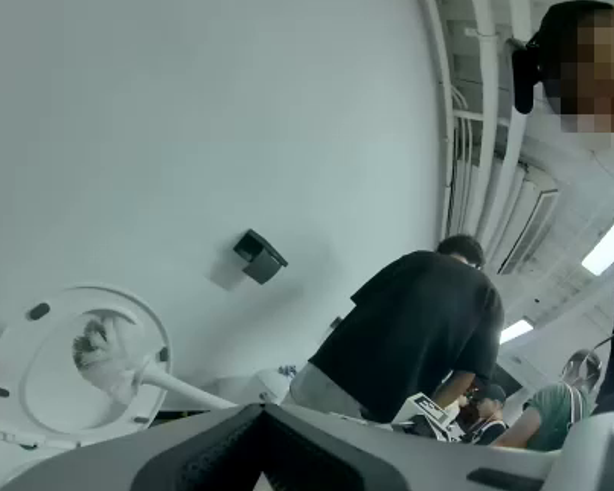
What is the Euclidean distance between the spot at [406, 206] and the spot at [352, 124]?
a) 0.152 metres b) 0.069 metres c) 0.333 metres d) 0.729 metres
d
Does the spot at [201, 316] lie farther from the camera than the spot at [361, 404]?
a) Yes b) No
a
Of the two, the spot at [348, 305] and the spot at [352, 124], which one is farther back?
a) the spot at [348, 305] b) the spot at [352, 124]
a
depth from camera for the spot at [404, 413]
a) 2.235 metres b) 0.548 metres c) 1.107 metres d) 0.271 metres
d
